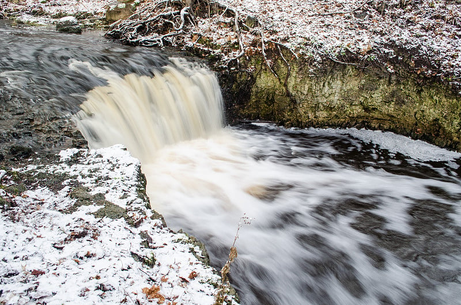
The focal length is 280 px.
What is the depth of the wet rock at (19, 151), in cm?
294.3
